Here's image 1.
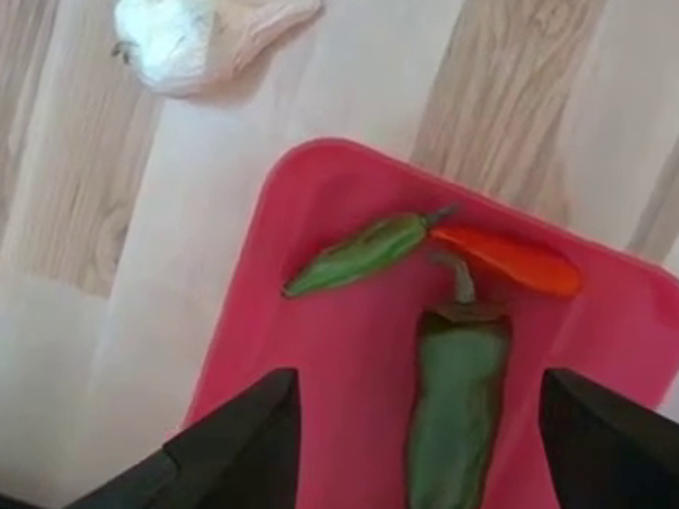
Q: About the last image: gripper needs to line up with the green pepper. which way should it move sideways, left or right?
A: Right.
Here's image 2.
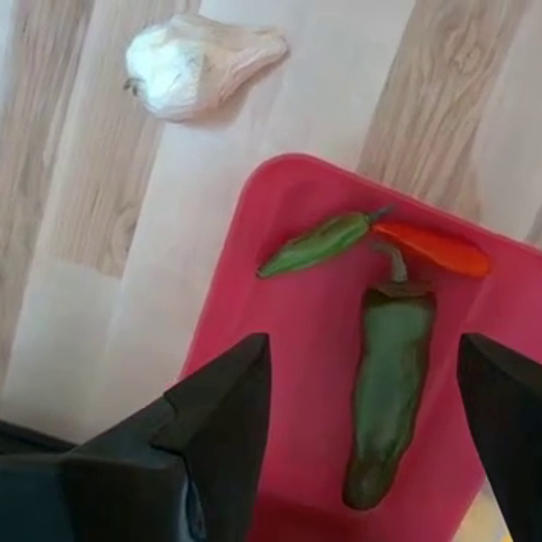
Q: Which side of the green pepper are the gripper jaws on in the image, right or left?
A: Left.
